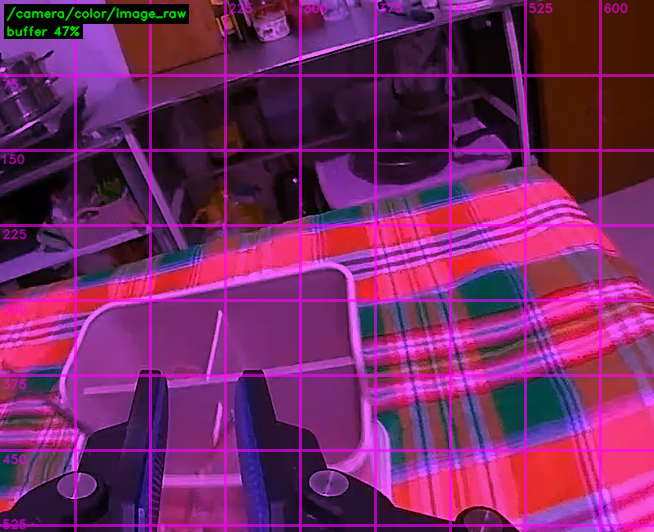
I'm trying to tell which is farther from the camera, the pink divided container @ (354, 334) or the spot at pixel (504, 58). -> The spot at pixel (504, 58).
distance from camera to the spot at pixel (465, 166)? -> Approx. 1.30 m.
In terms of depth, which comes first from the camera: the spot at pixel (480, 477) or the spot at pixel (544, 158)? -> The spot at pixel (480, 477).
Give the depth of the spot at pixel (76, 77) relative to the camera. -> Approx. 1.40 m.
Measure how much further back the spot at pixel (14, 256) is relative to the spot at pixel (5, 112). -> Approx. 0.17 m.
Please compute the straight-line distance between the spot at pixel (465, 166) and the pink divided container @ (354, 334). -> Approx. 1.18 m.
